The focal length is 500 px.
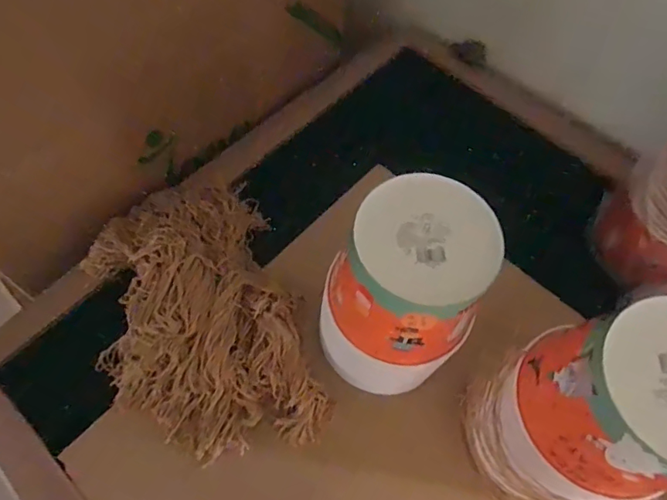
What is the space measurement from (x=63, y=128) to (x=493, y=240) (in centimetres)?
49.6

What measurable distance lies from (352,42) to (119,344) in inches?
23.49

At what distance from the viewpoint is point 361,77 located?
85.1 centimetres

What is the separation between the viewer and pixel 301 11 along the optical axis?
78.9 centimetres

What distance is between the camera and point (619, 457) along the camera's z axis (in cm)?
38.8

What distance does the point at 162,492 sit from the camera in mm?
570

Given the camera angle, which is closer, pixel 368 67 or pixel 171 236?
pixel 171 236

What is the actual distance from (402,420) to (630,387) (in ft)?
0.95

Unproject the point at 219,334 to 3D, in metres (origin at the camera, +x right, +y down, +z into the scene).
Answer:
(-0.138, 0.101, 0.599)

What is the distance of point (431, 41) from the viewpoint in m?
0.85

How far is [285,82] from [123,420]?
55.8cm

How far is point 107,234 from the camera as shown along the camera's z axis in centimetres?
66.3

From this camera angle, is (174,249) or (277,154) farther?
(277,154)

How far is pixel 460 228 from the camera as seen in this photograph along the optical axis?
1.467 feet

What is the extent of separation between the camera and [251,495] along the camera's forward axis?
22.71 inches

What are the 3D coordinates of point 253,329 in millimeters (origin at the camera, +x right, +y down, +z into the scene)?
(-97, 96, 604)

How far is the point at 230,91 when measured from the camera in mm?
769

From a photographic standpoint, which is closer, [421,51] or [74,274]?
[74,274]

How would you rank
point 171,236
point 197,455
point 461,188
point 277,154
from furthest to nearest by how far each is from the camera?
point 277,154 → point 171,236 → point 197,455 → point 461,188

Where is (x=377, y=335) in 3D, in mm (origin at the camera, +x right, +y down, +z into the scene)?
(43, 83, 493)

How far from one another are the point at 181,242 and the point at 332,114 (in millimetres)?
348

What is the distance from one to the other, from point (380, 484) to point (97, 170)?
53.1 centimetres

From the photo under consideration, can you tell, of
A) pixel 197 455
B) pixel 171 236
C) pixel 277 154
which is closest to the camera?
pixel 197 455
